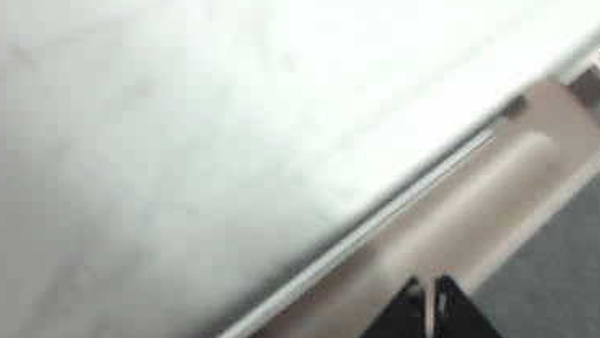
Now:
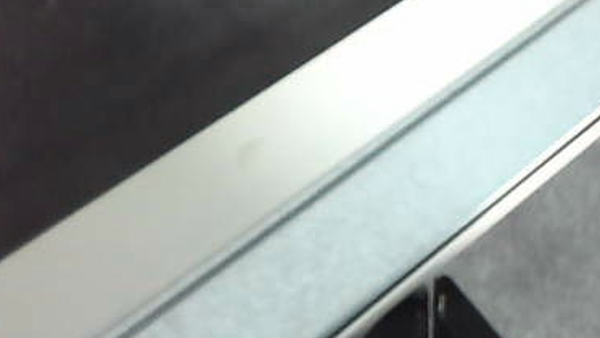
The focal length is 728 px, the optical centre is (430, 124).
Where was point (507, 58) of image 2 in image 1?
out of view
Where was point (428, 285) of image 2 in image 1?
on the gripper
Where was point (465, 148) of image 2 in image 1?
out of view
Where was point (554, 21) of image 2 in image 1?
out of view
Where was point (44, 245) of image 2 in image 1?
out of view
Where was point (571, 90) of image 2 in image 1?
out of view
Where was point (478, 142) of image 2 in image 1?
out of view
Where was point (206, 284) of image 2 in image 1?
out of view
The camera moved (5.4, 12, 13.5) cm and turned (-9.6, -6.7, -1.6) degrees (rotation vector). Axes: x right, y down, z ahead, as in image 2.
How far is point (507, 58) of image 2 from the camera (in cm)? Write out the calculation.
Match in image 1: out of view, so can't triangulate
Depth by eye ~ 12.7 cm
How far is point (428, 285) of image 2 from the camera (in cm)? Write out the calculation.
Match in image 1: it moves with the camera, so can't triangulate
Depth by eye ~ 11.3 cm
